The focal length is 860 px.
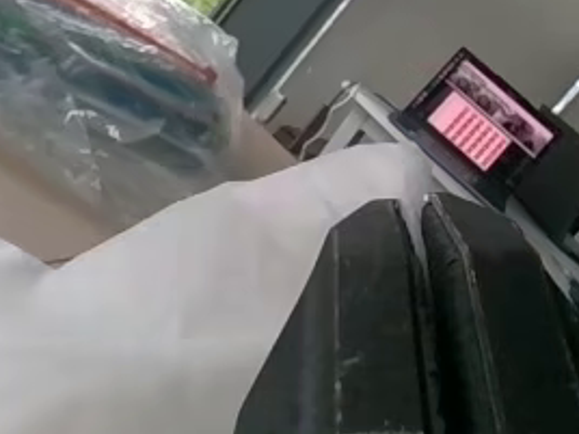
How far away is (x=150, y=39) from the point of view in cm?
52.1

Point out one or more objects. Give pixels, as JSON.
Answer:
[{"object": "laptop", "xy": [489, 117]}]

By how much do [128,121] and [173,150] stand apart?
3.8 cm

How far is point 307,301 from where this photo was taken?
7.7 cm

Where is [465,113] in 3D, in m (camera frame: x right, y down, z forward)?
(0.308, -0.181, 1.479)

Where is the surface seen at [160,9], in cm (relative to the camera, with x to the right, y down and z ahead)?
(-8.8, -14.2, 58.3)

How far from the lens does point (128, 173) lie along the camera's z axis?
17.30 inches

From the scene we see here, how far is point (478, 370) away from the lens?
65mm

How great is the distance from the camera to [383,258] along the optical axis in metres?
0.08

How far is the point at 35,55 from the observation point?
0.41 metres

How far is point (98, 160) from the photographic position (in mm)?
423

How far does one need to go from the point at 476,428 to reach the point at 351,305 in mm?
15

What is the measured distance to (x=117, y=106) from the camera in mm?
449
